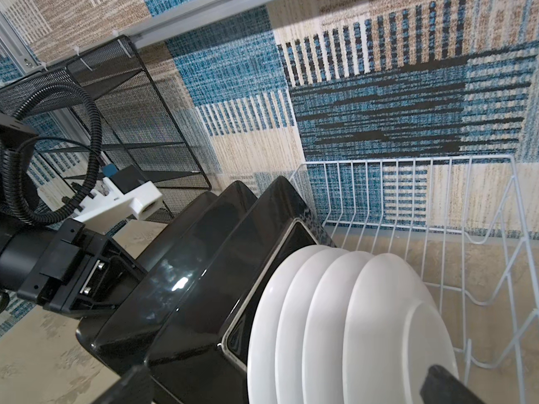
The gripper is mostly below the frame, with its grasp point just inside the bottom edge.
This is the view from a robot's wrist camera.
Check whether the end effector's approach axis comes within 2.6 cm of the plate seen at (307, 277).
no

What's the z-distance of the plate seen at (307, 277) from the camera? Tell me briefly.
Approximately 24.1 cm.

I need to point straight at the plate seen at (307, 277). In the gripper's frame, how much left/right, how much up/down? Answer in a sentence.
The gripper should go 1.5 cm to the right and 5.7 cm down.

